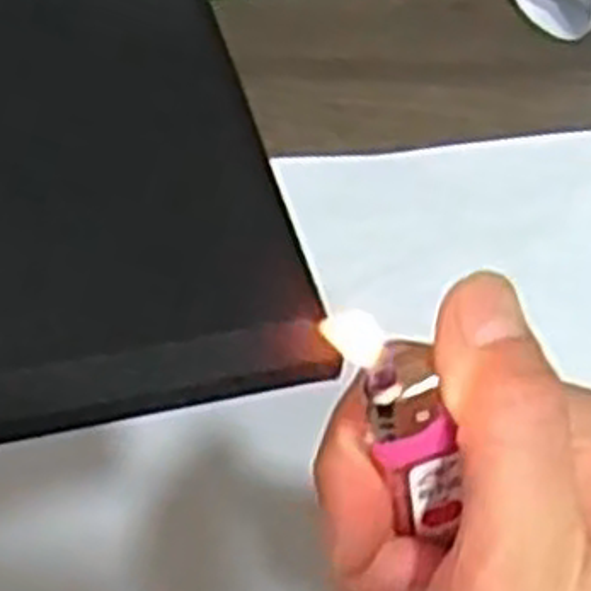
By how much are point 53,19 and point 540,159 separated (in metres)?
0.315

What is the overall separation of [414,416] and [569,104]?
0.392 meters

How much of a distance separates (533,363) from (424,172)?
0.322 m

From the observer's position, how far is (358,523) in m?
0.232

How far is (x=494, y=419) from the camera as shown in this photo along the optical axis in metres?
0.212

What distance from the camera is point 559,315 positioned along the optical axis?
520 mm

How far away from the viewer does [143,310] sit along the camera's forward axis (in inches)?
8.34

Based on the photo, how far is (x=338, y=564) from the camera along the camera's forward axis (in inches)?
9.08

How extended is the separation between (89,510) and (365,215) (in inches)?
6.70

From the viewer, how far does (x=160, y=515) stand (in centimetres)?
46.7

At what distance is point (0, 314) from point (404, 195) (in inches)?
13.19

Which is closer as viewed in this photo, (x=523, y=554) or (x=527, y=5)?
(x=523, y=554)

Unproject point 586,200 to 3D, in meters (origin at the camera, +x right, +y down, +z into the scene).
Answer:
(0.135, -0.044, 0.540)

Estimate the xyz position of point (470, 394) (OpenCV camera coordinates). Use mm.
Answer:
(32, 18, 216)

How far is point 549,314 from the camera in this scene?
52.0 centimetres

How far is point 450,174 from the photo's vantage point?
0.537 meters

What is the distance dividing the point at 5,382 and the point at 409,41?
0.438 meters

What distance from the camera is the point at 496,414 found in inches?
8.35

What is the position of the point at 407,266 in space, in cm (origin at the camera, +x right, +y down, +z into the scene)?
(4.9, -1.3, 51.4)
